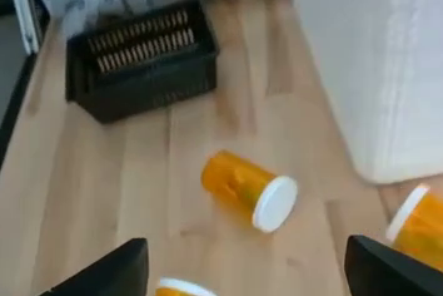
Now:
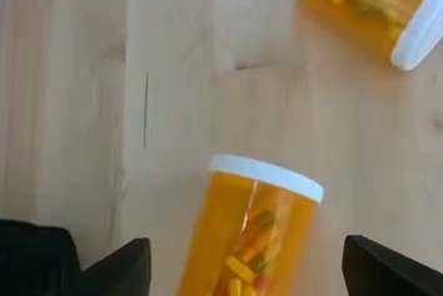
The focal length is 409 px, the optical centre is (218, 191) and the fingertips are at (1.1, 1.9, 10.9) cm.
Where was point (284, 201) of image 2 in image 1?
out of view
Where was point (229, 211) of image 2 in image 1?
out of view
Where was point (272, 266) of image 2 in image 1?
out of view
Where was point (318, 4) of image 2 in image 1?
[222, 198]
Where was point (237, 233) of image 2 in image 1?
out of view
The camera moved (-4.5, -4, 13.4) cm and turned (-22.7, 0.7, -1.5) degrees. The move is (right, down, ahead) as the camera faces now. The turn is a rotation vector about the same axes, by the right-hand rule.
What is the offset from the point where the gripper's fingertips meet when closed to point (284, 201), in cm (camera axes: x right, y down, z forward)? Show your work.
Same point in image 1: out of view, so can't triangulate
Depth ≈ 15.2 cm
Right of the camera = (x − centre x) × depth / focal length = (284 − 218) × 15.2 / 409 = 2.5 cm
Down from the camera = (y − centre y) × depth / focal length = (201 − 191) × 15.2 / 409 = 0.4 cm
Offset = (right, down, depth) − fingertips = (2.5, 0.4, 15.2) − (1.1, 1.9, 10.9) = (1.4, -1.5, 4.3) cm
Between the fingers? no
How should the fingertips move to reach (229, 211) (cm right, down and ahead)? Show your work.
Same point in image 1: out of view, so can't triangulate
Depth ≈ 15.4 cm
Right of the camera = (x − centre x) × depth / focal length = (229 − 218) × 15.4 / 409 = 0.4 cm
Down from the camera = (y − centre y) × depth / focal length = (211 − 191) × 15.4 / 409 = 0.8 cm
Offset = (right, down, depth) − fingertips = (0.4, 0.8, 15.4) − (1.1, 1.9, 10.9) = (-0.7, -1.1, 4.5) cm
Between the fingers? no
